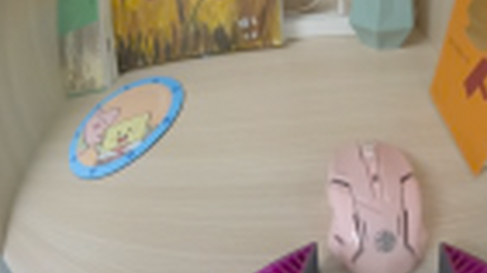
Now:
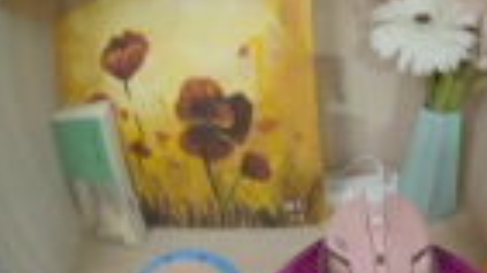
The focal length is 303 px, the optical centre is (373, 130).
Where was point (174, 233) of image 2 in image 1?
[140, 71]
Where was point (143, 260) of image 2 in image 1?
[105, 95]
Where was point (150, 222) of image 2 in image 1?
[121, 64]
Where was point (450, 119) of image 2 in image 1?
out of view
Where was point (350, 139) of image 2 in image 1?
out of view
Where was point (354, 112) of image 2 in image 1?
out of view
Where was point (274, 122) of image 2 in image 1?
out of view
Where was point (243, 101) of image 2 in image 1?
out of view
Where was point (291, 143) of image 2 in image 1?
out of view
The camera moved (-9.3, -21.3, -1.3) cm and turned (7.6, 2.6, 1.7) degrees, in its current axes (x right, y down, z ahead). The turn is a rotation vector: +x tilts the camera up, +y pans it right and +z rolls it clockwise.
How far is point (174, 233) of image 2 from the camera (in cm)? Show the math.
In image 1: (140, 71)
Lens distortion: too large to triangulate
Depth by eye ≈ 41.0 cm
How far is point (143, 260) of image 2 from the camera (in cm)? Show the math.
In image 1: (105, 95)
Lens distortion: too large to triangulate
Depth by eye ≈ 34.6 cm
